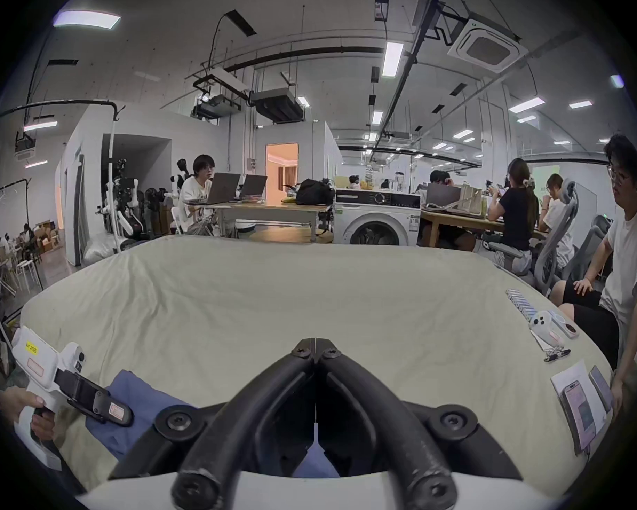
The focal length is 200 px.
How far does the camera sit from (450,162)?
253.50 inches

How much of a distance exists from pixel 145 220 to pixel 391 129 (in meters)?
8.87

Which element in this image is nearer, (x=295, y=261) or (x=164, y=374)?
(x=164, y=374)

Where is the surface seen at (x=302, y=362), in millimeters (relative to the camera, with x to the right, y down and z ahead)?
(-7, 51, 85)

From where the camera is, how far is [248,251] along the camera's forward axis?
82.5 cm

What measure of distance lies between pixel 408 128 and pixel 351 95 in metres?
2.68

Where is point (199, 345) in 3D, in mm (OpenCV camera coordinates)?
(-214, 163, 291)

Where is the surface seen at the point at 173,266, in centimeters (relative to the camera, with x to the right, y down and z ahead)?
(-53.6, 4.3, 60.6)

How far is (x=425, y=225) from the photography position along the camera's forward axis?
1.29m

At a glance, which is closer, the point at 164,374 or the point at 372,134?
the point at 164,374

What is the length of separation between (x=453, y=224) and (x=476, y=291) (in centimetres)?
84.0

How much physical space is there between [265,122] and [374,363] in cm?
722.1

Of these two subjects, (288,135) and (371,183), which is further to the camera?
(288,135)

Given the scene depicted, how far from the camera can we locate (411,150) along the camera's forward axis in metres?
6.87

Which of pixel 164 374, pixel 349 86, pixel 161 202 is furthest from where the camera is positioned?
pixel 349 86

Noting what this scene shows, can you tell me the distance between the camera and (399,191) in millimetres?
1182

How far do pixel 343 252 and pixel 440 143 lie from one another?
8.61 metres

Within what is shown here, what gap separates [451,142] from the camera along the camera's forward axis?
608.4cm

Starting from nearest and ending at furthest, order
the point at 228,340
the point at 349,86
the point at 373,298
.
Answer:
the point at 228,340 → the point at 373,298 → the point at 349,86

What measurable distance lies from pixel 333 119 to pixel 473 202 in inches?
298.18

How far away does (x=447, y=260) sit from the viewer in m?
0.77

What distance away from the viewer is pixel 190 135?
12.688 feet

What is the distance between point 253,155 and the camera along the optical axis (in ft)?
18.76
